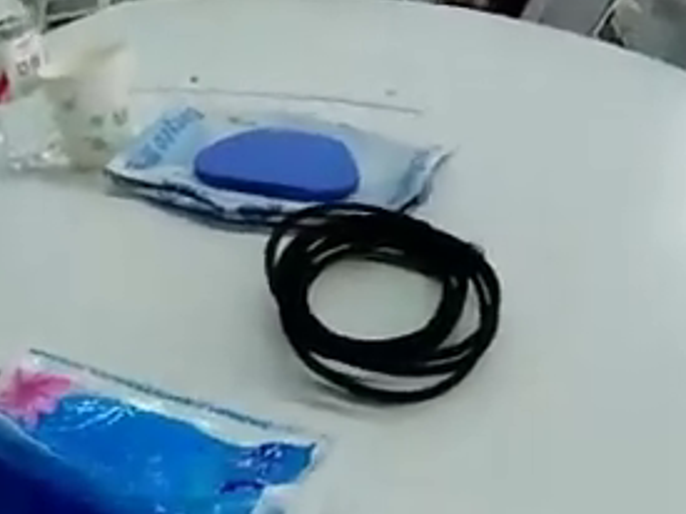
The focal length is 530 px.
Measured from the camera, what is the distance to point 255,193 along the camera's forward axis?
33.9cm

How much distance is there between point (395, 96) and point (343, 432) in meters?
0.386

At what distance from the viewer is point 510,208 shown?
35.5 centimetres

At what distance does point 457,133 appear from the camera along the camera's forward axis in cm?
44.8

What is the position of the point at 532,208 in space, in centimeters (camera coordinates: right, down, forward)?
(13.6, -3.9, 35.9)

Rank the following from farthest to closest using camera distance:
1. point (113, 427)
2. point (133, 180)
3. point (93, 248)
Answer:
1. point (133, 180)
2. point (93, 248)
3. point (113, 427)

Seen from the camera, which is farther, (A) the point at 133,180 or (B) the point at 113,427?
(A) the point at 133,180

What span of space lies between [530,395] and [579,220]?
17.6 cm

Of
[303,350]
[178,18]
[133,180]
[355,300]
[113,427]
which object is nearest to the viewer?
[113,427]

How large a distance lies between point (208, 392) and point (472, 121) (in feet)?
1.204

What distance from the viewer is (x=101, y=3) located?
258.7 cm

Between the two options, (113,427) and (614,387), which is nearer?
(113,427)

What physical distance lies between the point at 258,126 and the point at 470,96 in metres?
0.246

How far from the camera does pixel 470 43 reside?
0.734m

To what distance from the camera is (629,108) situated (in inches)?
23.46

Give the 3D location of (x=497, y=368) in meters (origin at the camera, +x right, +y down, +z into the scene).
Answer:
(0.075, 0.050, 0.241)

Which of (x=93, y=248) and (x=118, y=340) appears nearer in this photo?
(x=118, y=340)

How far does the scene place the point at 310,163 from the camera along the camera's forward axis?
36.0 cm

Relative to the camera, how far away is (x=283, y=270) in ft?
0.843

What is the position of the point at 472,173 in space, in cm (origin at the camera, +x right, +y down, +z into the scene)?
(9.9, -6.5, 39.0)

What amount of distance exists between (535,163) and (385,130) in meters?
0.128

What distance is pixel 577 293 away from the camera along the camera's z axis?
291 millimetres

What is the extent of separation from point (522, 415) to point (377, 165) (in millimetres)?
207
